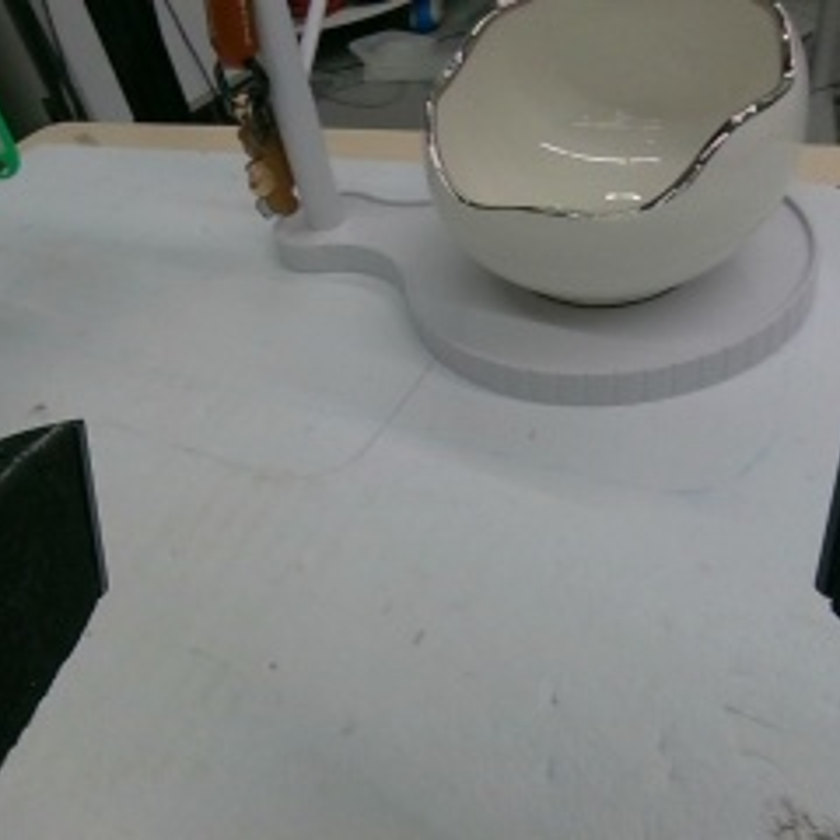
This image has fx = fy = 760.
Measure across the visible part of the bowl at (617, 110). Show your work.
Actual size ≈ 12.3 cm
Edges: (428, 152), (796, 152)
Size in pixels = 796 - 428 = 368 px
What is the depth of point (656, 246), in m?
0.248
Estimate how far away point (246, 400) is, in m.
0.325
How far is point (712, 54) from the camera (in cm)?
27.6
